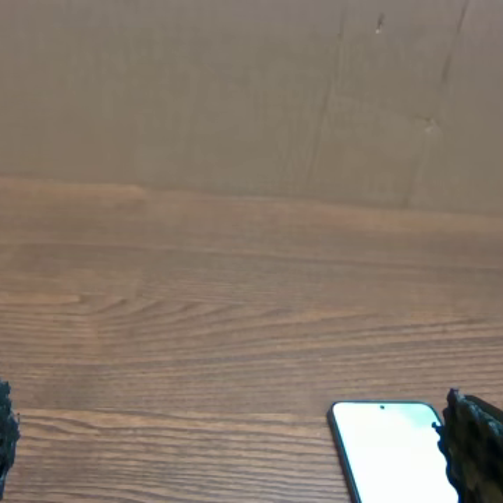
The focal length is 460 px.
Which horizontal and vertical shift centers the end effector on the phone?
Right: 10.2 centimeters and down: 16.5 centimeters
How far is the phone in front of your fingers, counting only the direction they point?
14.6 centimeters
